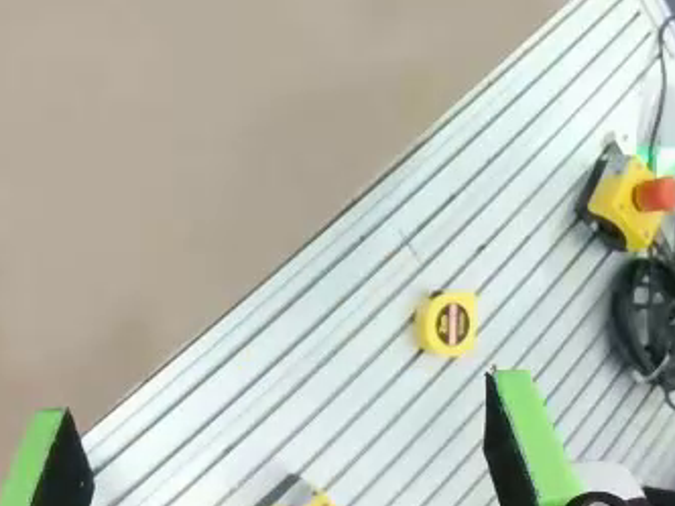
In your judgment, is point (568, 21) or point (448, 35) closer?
point (448, 35)

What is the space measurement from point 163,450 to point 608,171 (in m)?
0.537

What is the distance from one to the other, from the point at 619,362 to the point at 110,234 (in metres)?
0.630

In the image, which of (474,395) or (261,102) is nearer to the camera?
(261,102)

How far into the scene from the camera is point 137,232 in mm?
423

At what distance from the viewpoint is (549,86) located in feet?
2.539

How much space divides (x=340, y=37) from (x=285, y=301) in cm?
23.4

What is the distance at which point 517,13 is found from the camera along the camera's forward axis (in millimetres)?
573

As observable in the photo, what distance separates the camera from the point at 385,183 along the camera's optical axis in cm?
67.1

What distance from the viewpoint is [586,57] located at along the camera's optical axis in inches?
31.66

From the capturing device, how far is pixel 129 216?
1.382 ft

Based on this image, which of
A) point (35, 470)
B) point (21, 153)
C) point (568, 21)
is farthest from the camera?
point (568, 21)

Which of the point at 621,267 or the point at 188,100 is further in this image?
the point at 621,267

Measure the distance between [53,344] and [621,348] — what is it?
652mm

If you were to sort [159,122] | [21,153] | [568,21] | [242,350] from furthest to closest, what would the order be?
[568,21] > [242,350] > [159,122] > [21,153]

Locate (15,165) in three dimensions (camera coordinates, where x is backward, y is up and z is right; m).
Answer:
(-0.389, 0.048, -0.182)

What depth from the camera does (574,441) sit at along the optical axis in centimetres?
78.5

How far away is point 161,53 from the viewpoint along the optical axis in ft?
1.415

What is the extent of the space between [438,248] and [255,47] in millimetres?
307

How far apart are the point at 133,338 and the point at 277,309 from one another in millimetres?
210

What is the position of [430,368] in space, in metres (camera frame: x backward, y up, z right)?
(-0.693, -0.110, 0.088)

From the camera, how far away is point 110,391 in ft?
1.357

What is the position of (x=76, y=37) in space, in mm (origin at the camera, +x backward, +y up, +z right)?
(-405, 127, -154)
